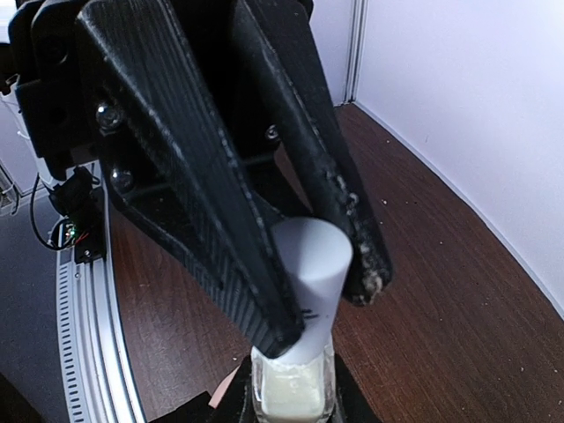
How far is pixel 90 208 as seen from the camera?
498 millimetres

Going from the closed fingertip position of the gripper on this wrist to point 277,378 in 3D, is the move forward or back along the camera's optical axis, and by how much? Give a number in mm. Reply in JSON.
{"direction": "back", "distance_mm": 28}

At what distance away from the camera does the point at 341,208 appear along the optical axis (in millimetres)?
52

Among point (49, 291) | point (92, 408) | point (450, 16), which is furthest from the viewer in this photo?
point (450, 16)

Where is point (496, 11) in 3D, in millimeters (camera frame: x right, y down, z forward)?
(383, -359, 365)

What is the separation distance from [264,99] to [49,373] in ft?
1.779

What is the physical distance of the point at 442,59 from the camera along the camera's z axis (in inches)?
20.84

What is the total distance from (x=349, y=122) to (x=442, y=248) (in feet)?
1.366

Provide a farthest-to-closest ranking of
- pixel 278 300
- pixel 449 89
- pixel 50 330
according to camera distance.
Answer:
pixel 449 89 → pixel 50 330 → pixel 278 300

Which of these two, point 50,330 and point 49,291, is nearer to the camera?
point 50,330

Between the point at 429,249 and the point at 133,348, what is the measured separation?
1.716 feet

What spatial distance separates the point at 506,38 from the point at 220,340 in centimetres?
70.0

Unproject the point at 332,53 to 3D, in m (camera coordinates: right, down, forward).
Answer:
(0.130, -0.434, 0.749)

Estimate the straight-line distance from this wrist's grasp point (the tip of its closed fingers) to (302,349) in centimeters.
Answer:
4.3

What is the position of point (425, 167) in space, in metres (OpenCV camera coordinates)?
(0.326, -0.098, 0.646)

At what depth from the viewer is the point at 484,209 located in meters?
0.565

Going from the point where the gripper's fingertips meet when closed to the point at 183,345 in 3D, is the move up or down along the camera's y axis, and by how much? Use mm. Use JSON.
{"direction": "down", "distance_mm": 142}

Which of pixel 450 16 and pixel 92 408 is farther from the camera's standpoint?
pixel 450 16

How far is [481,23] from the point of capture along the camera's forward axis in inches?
16.00

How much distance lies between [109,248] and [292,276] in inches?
22.16

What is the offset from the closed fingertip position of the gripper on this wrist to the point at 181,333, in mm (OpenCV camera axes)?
(-156, 129, 307)

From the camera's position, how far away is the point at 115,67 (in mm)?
42

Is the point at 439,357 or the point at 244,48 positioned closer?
the point at 244,48

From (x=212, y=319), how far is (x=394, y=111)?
665 millimetres

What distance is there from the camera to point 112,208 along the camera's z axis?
55.8 cm

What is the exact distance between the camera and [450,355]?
37.0 centimetres

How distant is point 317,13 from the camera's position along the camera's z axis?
648mm
